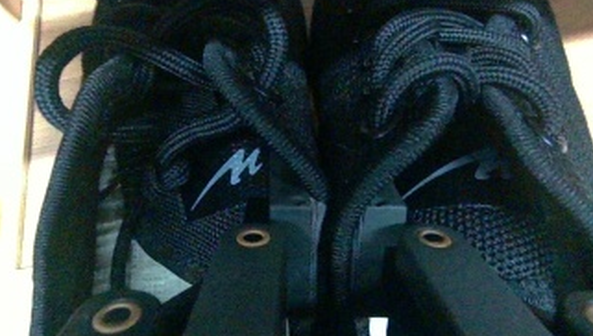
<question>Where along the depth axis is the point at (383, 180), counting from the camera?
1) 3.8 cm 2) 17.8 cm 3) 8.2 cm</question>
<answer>3</answer>
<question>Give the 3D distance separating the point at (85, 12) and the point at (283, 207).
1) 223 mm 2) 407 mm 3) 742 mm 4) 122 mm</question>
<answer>1</answer>
